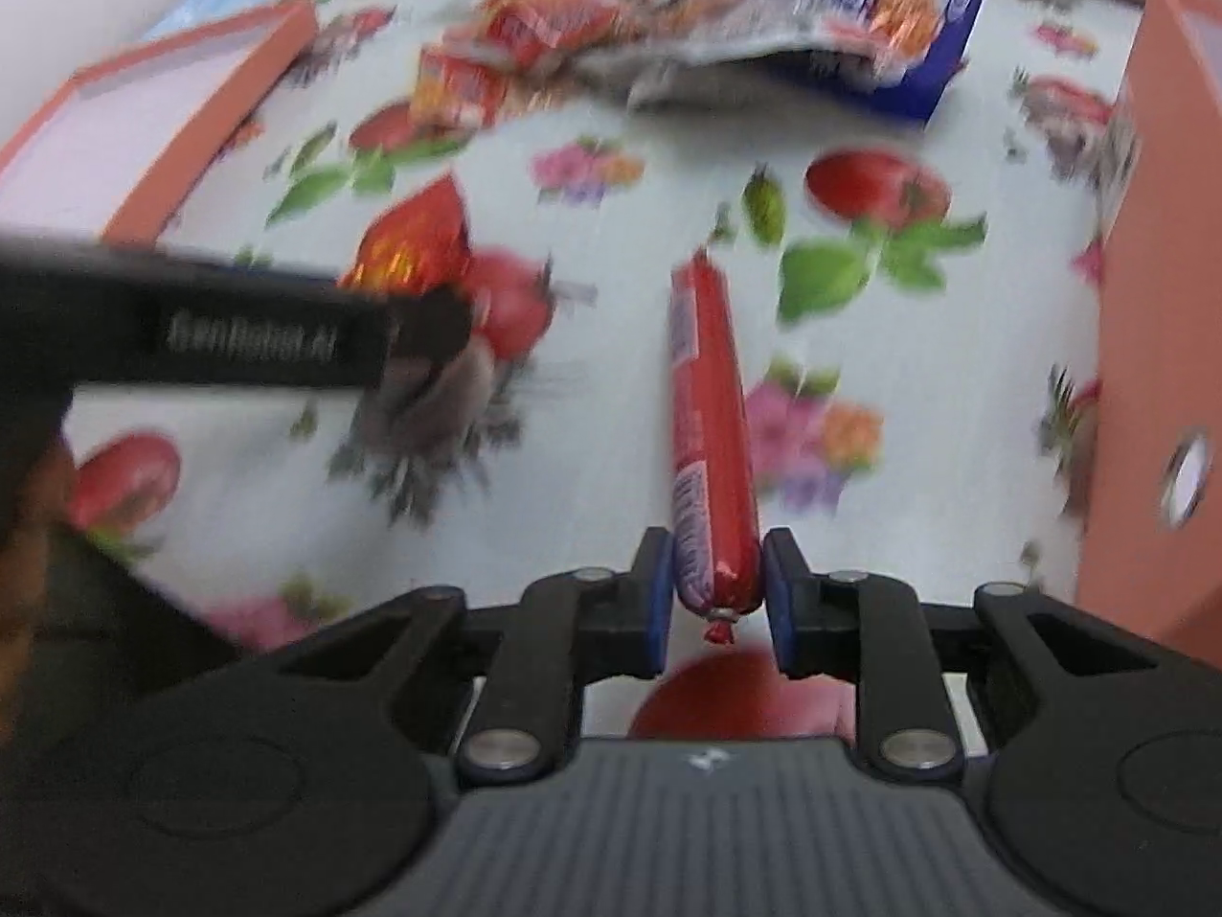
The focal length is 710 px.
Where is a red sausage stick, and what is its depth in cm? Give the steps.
Pixel: (707, 396)
Edges: (670, 440), (748, 434)
Span in pixels = √((748 − 670)² + (440 − 434)²) = 78 px
Real span ≈ 1.8 cm
Depth = focal length × real span / span in pixels = 710 × 1.8 / 78 = 16.4 cm
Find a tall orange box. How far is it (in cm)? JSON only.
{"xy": [1219, 319], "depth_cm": 14.0}
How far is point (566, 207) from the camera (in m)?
0.30
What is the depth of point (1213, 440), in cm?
12.7
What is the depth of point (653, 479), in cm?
22.1
